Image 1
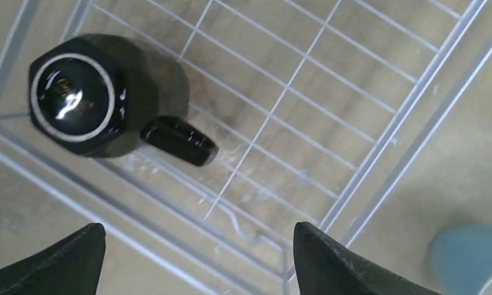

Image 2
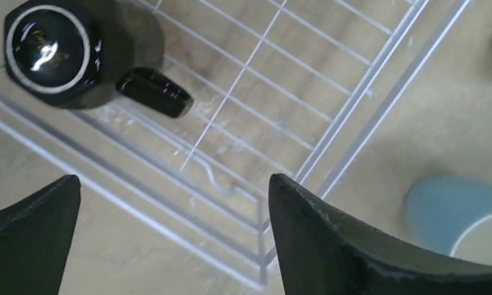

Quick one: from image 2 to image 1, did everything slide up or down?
down
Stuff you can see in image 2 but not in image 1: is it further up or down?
down
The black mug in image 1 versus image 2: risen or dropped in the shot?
dropped
